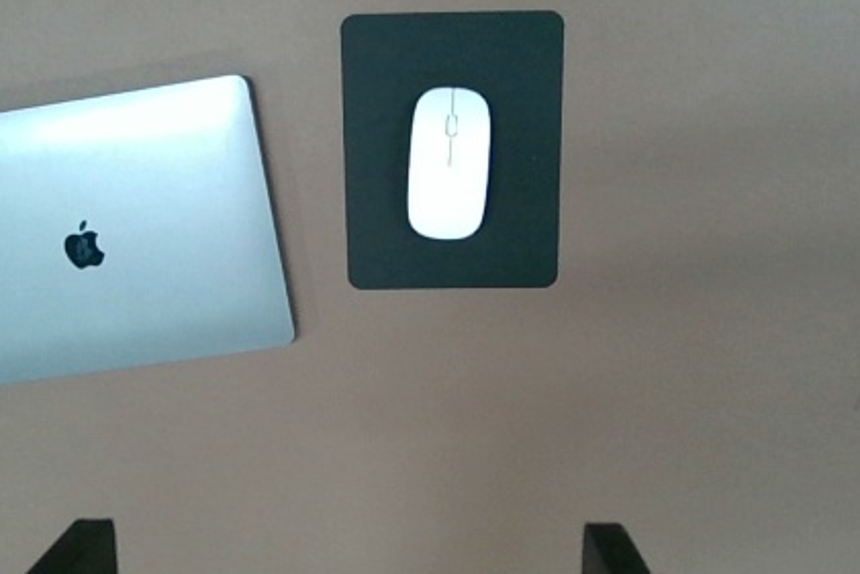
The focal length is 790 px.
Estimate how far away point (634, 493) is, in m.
0.665
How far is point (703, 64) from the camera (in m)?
0.586
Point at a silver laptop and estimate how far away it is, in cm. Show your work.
Position in the image: (94, 233)
Edge pixels: (56, 105), (99, 367)
Size in the image = √((99 − 56)² + (367 − 105)²) = 266 px
True size ≈ 20.9 cm
Depth = focal length × true size / size in the image = 790 × 20.9 / 266 = 62.1 cm
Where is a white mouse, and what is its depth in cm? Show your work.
Position in the image: (454, 121)
Edge pixels: (444, 240), (453, 89)
Size in the image = √((453 − 444)² + (240 − 89)²) = 151 px
True size ≈ 11.2 cm
Depth = focal length × true size / size in the image = 790 × 11.2 / 151 = 58.6 cm
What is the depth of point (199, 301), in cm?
62.4
